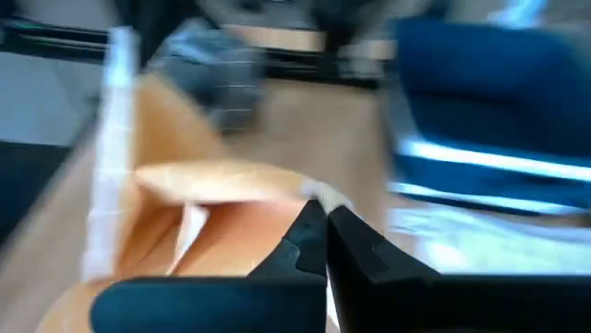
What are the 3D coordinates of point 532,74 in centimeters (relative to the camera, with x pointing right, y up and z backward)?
(40.8, 15.7, -50.7)

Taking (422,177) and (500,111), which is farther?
(500,111)

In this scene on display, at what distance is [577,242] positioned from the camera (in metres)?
0.36

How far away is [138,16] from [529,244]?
0.48m

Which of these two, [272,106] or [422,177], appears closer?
[422,177]

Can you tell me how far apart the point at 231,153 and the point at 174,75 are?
0.15m

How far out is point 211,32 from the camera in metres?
0.49

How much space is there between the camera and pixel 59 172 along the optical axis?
0.42 meters

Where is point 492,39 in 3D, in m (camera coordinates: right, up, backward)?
(0.326, 0.208, -0.485)

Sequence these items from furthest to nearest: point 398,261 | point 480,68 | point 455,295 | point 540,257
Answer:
point 480,68
point 540,257
point 398,261
point 455,295

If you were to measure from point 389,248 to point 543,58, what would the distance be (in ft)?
1.98

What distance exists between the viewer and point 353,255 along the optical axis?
7.0 centimetres

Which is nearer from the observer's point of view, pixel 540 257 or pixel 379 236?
pixel 379 236

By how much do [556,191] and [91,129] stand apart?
2.125 feet

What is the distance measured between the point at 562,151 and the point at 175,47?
1.957 ft

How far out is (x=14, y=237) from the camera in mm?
355

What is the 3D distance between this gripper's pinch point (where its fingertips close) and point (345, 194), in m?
0.31

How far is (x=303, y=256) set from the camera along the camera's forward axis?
0.07 m

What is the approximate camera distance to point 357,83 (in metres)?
0.57

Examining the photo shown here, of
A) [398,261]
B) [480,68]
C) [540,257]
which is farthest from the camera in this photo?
[480,68]

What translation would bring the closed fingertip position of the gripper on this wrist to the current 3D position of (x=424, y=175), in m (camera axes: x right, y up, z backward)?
(0.151, 0.008, -0.259)

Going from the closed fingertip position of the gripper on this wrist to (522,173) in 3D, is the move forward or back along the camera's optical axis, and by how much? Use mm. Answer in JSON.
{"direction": "forward", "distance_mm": 218}

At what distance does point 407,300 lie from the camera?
46 millimetres

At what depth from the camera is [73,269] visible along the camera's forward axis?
13.13 inches

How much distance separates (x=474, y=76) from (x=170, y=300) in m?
0.62

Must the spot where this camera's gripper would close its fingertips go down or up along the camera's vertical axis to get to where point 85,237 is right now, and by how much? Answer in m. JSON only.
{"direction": "down", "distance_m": 0.067}

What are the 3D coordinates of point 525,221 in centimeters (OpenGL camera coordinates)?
(30.7, -7.2, -39.1)
